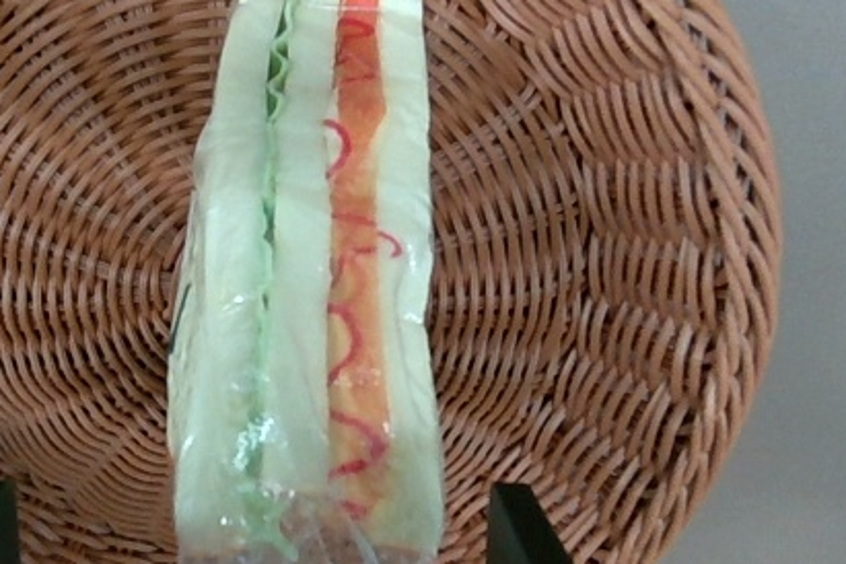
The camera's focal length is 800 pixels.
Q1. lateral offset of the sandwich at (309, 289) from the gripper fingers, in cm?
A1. 1.0 centimetres right

